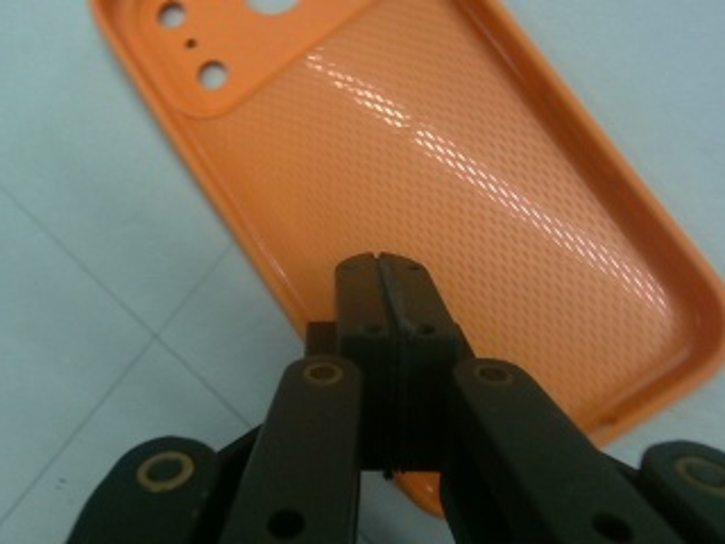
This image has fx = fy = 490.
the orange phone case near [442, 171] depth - 0.116m
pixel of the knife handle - No knife handle visible
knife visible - No
